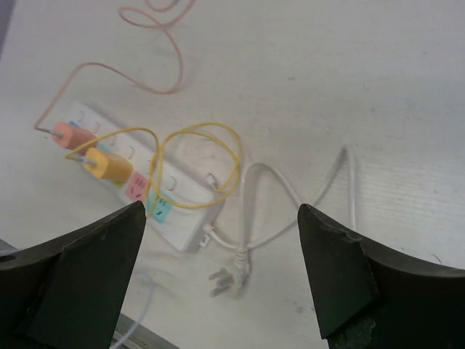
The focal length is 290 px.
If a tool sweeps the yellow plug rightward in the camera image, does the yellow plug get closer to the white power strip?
yes
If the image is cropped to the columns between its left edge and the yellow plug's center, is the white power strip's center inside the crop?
no
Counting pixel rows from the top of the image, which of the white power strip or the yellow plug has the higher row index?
the white power strip
